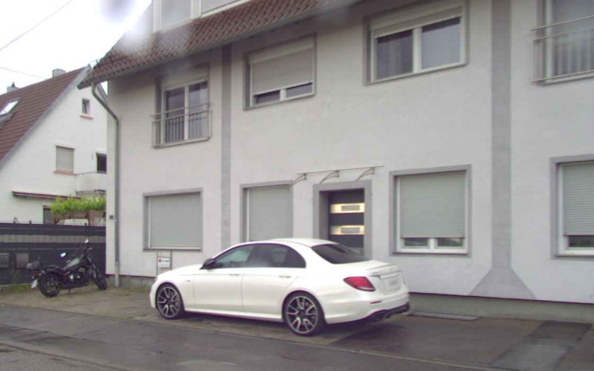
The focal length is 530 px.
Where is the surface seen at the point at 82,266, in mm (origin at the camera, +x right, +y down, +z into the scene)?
(-5919, 2138, 13814)

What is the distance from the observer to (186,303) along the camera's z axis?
30.3 feet

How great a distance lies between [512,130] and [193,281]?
6.01 meters

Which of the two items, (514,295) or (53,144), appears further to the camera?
(53,144)

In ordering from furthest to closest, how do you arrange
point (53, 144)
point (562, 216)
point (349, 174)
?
point (53, 144)
point (349, 174)
point (562, 216)

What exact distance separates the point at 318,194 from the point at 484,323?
13.3ft

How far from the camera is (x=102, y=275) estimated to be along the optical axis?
564 inches

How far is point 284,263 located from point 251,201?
4.55 meters

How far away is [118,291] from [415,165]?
798cm

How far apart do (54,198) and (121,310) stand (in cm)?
994

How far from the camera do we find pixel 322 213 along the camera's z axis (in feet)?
37.9

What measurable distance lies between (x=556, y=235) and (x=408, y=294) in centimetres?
268

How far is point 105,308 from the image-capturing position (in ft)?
34.5

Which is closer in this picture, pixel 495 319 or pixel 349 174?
pixel 495 319

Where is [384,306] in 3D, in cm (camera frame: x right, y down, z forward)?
(126, 173, 783)

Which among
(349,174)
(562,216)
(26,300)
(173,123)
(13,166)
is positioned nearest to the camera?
(562,216)

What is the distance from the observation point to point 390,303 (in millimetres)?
7796

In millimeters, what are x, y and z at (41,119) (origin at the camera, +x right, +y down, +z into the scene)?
(-11167, -2855, 22168)

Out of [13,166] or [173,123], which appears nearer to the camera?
[173,123]

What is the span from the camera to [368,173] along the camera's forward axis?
430 inches

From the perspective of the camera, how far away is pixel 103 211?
18012 mm

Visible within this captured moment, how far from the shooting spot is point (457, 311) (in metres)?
9.62

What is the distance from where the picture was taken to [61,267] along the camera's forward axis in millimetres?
13274
